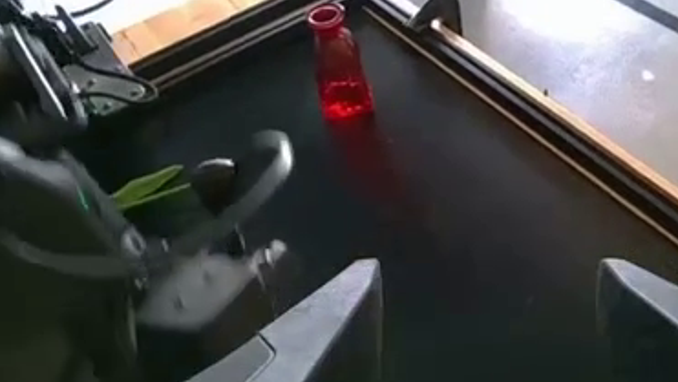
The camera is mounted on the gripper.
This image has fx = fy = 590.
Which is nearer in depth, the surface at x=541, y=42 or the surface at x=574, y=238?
The surface at x=574, y=238
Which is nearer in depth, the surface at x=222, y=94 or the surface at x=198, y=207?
The surface at x=198, y=207
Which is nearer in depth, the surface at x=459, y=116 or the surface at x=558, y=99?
The surface at x=459, y=116
